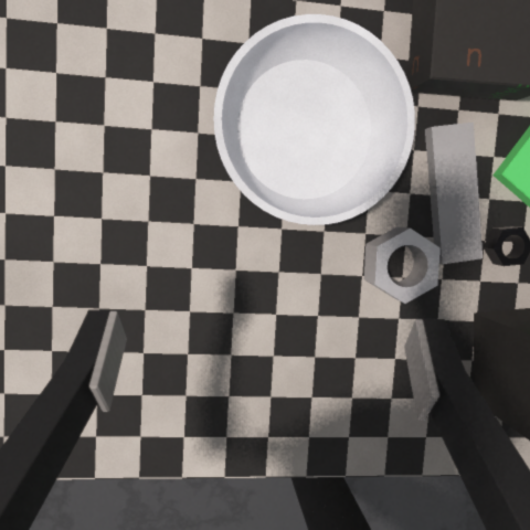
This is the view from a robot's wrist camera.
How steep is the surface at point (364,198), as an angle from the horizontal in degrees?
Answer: 77
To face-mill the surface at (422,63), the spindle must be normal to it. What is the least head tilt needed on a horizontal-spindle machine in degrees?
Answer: 0
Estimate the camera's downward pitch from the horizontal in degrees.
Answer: 80
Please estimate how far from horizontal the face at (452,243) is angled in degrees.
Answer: 0
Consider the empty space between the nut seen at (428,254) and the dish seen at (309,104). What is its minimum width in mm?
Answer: 22
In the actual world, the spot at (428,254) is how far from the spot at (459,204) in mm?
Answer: 33
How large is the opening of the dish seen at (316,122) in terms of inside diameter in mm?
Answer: 82
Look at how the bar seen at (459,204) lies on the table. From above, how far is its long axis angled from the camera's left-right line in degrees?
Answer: 83
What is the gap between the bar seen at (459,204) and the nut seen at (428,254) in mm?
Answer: 5
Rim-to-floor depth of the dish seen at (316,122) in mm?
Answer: 24
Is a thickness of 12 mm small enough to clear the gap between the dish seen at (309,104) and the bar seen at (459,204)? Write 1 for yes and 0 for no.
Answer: 1
